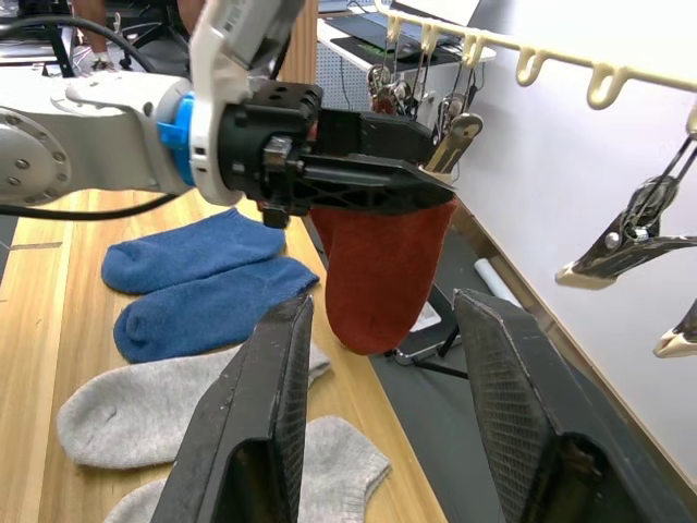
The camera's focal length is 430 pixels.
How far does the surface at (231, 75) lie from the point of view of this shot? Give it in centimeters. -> 19.2 centimeters
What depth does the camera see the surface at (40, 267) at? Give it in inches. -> 16.4 inches
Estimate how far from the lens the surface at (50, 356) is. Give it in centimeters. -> 34.0 centimeters
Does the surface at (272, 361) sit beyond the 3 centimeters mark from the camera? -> yep
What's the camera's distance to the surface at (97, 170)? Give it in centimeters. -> 21.4 centimeters
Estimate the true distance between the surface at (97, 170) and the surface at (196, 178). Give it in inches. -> 2.2 inches
